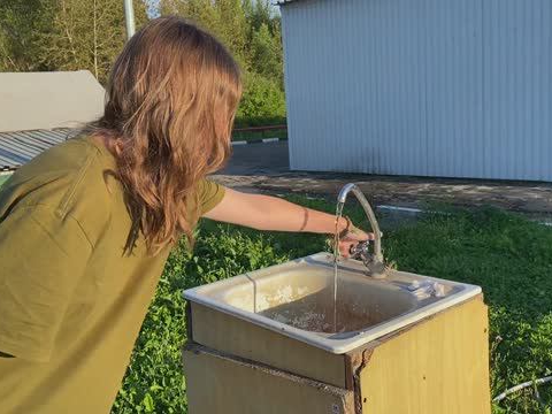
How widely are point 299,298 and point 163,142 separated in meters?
1.47

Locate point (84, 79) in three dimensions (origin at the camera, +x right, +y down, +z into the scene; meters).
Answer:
(-4.94, -3.28, 17.60)

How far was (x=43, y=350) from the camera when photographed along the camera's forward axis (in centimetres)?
122

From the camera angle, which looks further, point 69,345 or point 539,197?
point 539,197

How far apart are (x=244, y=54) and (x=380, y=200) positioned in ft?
98.2

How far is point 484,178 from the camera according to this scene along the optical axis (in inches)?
462

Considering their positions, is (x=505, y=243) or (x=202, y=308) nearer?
(x=202, y=308)

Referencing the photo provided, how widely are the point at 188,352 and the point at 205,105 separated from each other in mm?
1213

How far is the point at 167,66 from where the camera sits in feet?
4.32

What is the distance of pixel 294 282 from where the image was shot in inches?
105

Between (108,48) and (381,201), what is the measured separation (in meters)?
22.6

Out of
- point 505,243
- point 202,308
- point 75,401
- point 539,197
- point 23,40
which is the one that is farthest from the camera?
point 23,40

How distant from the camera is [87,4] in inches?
1150

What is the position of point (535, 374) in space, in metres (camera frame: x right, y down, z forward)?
(1.30, 0.84, 3.43)

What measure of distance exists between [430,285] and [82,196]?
1398 millimetres

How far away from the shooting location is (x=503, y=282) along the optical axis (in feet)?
15.8

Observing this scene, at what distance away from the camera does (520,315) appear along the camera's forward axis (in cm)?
411

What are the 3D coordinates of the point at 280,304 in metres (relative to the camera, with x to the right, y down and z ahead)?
(0.02, 0.37, 2.63)

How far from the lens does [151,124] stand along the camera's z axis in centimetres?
132

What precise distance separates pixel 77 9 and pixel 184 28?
1189 inches

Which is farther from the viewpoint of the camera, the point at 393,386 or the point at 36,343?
the point at 393,386

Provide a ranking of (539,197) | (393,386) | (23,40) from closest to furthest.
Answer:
1. (393,386)
2. (539,197)
3. (23,40)

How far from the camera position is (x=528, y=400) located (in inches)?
128
